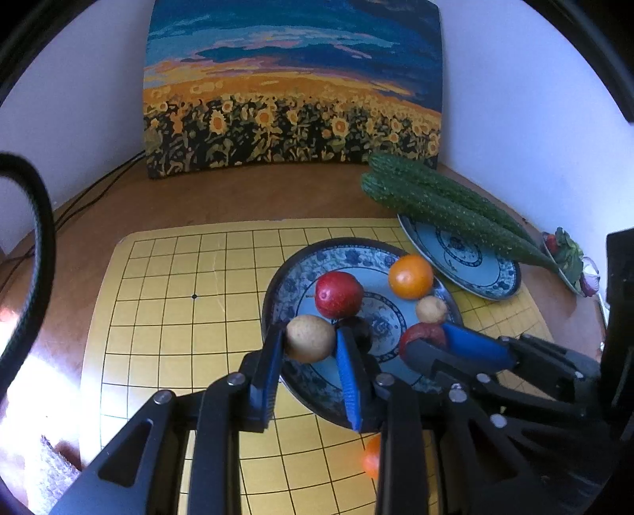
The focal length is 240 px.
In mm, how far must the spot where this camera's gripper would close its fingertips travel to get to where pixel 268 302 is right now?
35

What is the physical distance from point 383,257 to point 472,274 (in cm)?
11.1

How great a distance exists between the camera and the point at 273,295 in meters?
0.157

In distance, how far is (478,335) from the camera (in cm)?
11.7

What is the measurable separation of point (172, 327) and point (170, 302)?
0.068 feet

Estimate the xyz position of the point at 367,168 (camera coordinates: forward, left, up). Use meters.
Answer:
(0.347, -0.095, 0.158)

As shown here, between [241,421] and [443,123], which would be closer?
[241,421]

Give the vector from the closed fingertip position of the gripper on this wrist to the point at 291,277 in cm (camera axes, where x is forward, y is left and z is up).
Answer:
(4.3, 1.0, 2.9)

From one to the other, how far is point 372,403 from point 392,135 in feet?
1.318

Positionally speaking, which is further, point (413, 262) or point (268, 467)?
point (413, 262)

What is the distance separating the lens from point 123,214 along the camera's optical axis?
22.0cm

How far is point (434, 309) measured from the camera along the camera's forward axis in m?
0.154

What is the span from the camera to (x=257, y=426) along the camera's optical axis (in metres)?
0.068

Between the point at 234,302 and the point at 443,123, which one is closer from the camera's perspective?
the point at 234,302

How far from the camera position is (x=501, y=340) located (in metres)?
0.107

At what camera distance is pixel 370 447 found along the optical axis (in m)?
0.099

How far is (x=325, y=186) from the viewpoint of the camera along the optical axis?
293 millimetres

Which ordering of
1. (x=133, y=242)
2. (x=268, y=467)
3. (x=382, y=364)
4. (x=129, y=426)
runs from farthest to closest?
(x=133, y=242) → (x=382, y=364) → (x=268, y=467) → (x=129, y=426)

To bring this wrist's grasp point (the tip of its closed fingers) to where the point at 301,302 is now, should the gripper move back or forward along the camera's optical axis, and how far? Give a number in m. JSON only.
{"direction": "forward", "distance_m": 0.038}

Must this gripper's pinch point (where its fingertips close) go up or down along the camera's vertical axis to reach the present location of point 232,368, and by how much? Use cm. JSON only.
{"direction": "down", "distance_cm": 2.6}

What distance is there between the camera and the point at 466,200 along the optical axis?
231 millimetres

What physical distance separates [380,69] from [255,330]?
1.333 feet

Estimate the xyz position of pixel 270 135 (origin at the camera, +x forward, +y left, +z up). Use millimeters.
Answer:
(292, 49, 184)

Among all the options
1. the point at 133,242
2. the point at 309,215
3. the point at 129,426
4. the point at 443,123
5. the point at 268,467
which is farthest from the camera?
the point at 443,123

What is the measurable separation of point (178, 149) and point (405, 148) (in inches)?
14.27

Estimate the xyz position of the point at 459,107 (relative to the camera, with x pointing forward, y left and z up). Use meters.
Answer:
(0.348, -0.323, 0.343)

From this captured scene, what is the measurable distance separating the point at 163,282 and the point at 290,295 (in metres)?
0.102
